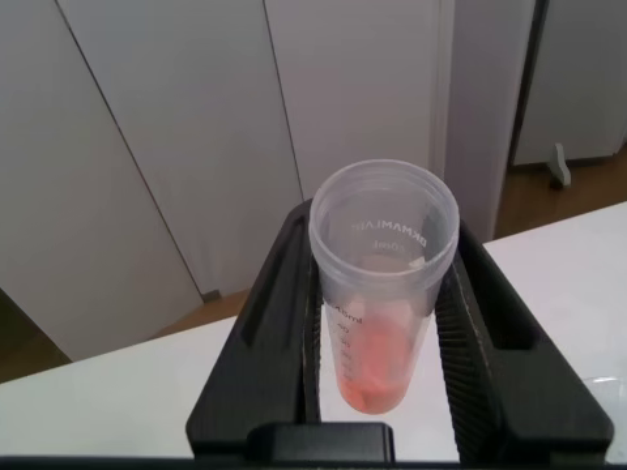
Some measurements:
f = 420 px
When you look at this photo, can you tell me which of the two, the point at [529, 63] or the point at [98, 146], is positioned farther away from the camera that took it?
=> point at [529, 63]
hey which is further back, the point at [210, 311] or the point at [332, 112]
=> point at [210, 311]
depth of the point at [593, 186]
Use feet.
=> 5.1
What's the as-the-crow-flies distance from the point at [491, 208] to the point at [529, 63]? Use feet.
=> 1.7
